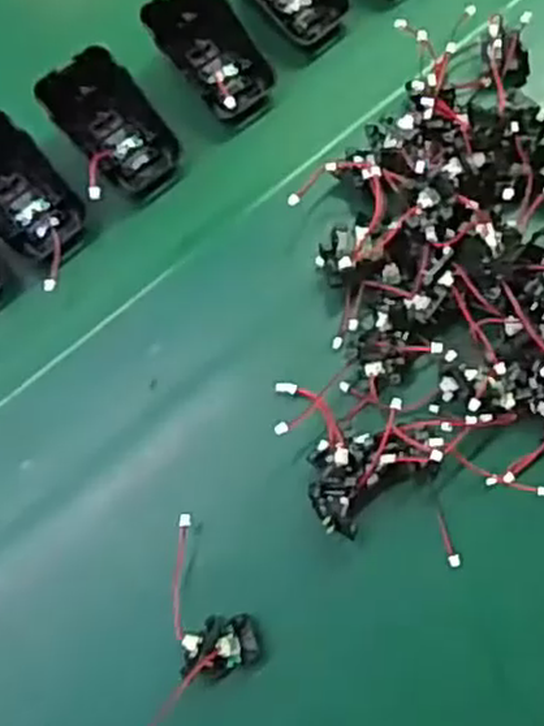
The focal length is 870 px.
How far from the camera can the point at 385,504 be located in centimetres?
40.3

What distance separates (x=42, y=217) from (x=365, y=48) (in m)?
0.20

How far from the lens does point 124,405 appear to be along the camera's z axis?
1.403 feet

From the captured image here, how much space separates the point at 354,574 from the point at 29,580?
0.14m

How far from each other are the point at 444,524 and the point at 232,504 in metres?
0.10

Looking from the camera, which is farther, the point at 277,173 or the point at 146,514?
the point at 277,173

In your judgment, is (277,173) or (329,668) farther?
(277,173)

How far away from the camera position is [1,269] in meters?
0.45

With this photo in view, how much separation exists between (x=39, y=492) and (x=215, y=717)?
0.419ft

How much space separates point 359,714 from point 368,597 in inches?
1.96

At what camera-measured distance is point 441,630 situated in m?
0.40

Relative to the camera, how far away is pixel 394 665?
0.40 meters

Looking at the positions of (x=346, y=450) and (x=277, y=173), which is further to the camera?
(x=277, y=173)

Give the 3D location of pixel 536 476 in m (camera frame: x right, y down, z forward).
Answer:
(0.125, 0.054, 0.401)

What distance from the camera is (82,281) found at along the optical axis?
460 mm

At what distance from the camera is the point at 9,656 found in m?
0.41

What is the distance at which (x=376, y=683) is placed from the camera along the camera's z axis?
39.4cm

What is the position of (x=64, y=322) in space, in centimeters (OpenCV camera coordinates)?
(-10.1, -2.1, 45.7)

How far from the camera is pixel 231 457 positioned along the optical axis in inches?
16.55

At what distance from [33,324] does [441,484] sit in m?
0.22

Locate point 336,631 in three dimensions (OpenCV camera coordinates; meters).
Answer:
(0.030, 0.121, 0.399)
